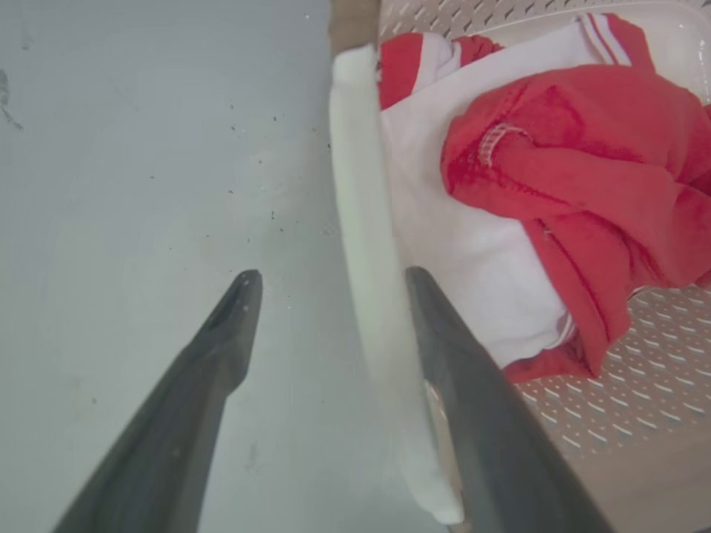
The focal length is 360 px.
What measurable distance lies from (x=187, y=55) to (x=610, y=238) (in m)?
0.27

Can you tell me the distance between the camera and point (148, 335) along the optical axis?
27.1 cm

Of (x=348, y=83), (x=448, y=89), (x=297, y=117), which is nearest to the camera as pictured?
(x=348, y=83)

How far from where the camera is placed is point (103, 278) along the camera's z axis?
262 mm

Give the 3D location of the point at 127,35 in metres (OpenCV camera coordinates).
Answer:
(-0.152, -0.154, 0.226)

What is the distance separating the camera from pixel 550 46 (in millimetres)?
180

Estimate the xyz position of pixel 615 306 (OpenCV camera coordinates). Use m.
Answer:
(0.129, 0.020, 0.182)

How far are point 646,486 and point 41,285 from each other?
0.38m

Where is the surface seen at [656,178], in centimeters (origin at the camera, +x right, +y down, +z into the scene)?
(12.8, -3.8, 15.3)

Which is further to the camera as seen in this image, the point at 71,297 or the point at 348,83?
the point at 71,297

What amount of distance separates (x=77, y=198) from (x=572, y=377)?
34.6 centimetres

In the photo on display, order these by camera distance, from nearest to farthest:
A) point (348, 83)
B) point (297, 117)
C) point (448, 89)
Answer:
point (348, 83), point (448, 89), point (297, 117)

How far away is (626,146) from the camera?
151 millimetres

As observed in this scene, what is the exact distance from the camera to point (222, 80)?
9.25 inches

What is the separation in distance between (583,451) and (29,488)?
423 mm

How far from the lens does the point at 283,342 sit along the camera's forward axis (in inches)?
10.83

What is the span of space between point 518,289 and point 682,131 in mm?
106

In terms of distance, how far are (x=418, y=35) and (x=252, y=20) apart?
11.7 centimetres

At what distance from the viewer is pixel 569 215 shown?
166 mm

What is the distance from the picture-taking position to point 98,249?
0.844ft

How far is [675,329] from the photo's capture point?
22.7 cm

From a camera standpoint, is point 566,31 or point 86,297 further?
point 86,297

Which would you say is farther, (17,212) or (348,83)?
(17,212)
